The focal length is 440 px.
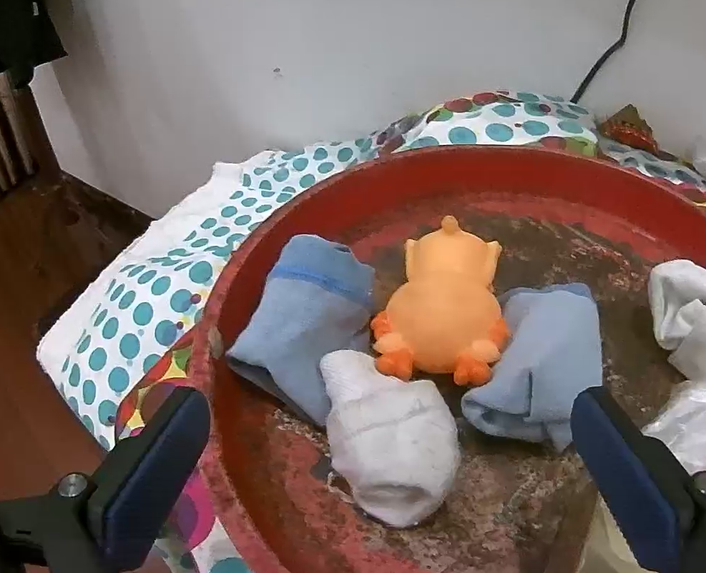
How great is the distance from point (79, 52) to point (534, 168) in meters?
1.326

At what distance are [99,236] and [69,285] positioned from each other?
24.5 centimetres

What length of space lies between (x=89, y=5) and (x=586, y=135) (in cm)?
118.5

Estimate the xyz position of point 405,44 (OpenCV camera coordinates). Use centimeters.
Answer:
(6.1, -29.8, 48.2)

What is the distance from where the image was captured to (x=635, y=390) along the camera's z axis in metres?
0.183

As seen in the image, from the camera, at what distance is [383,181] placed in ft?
0.948

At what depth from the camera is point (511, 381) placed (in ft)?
0.495

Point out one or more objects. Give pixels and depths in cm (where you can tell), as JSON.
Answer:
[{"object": "blue sock", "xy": [296, 321], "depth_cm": 18.1}, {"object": "crumpled clear bag", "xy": [697, 423]}, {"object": "orange rubber duck", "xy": [440, 311], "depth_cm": 17.7}, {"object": "rolled white sock", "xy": [393, 448], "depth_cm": 14.4}]

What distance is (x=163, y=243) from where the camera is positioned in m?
0.548

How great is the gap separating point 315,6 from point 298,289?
1.660 feet

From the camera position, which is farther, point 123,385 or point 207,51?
point 207,51

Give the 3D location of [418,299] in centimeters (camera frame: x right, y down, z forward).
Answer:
(2.7, 0.5, 18.3)

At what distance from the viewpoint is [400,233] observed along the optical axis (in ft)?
0.937

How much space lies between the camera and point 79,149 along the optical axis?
1389 millimetres

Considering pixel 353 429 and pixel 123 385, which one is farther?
pixel 123 385

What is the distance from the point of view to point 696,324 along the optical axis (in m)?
0.161

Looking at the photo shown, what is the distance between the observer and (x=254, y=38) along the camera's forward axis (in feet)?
2.003
